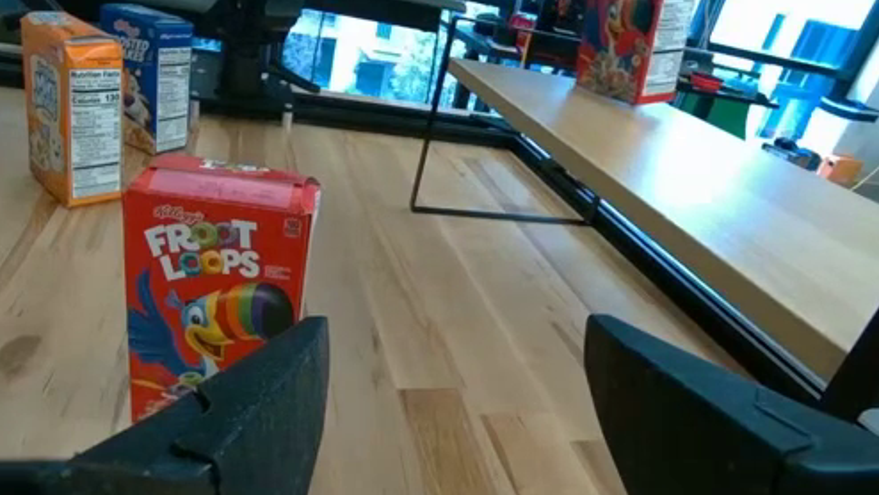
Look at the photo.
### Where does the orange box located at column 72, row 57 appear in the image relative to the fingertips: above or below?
above

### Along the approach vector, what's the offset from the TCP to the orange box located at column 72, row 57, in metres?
approx. 0.304 m

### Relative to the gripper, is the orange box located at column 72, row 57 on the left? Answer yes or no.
yes

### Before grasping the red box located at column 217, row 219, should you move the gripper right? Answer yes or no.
no

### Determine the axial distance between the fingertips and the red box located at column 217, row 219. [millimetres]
approx. 119 mm

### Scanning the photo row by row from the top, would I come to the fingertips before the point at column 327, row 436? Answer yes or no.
yes

